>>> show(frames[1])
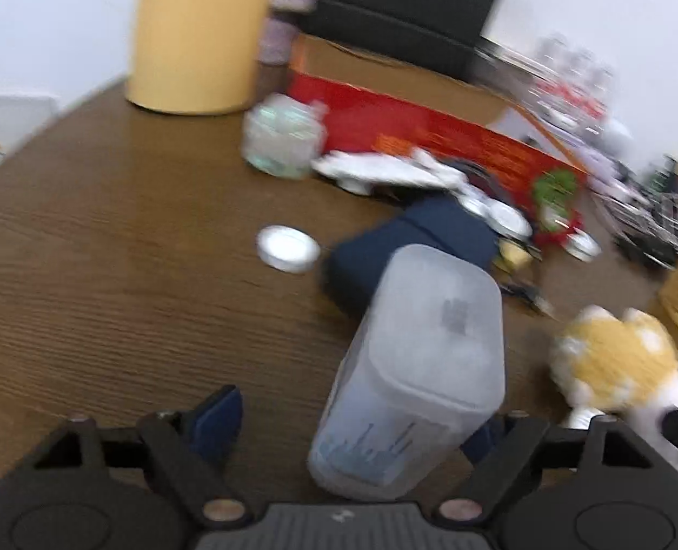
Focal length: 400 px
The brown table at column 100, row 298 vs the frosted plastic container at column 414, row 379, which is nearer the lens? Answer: frosted plastic container
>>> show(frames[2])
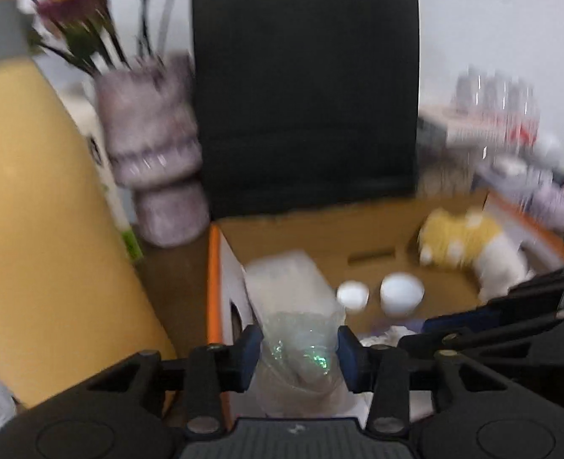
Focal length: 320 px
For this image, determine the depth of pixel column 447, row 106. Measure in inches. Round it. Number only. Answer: 17
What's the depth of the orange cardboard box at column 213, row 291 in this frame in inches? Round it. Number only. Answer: 8
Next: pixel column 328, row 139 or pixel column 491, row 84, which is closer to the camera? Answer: pixel column 328, row 139
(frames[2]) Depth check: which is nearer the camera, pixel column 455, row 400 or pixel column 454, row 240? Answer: pixel column 455, row 400
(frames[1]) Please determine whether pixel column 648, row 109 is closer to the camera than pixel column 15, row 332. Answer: No.
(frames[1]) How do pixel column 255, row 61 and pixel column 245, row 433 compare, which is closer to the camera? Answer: pixel column 245, row 433
